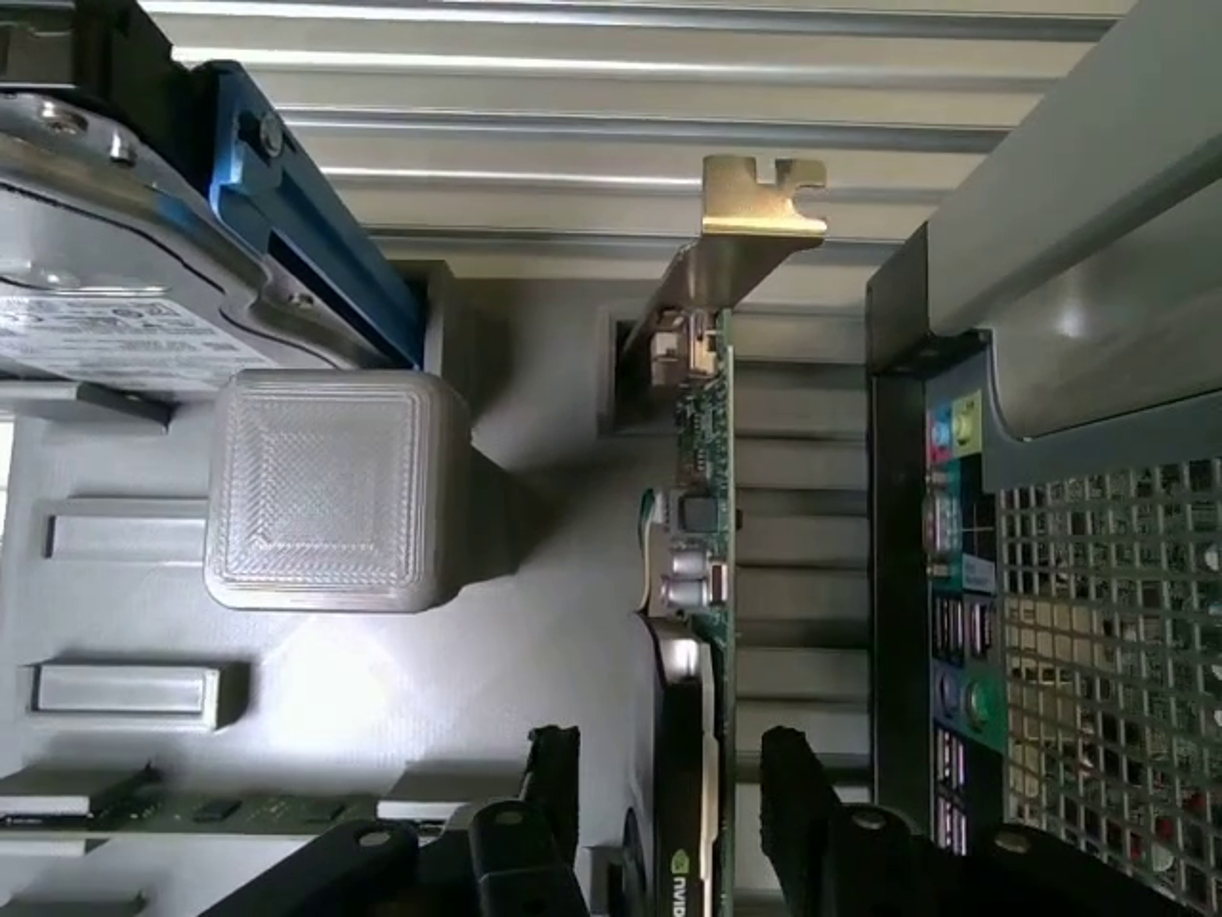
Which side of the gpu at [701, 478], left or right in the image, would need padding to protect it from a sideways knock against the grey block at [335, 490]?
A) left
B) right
A
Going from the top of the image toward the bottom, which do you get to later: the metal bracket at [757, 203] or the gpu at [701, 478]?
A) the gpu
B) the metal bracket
A
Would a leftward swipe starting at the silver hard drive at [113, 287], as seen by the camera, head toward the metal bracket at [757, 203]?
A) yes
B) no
B
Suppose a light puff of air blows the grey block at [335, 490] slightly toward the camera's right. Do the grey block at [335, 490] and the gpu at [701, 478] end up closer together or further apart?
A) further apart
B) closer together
B
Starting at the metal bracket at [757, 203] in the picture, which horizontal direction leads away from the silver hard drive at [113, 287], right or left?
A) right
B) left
A
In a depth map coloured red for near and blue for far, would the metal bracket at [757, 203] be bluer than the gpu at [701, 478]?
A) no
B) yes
A
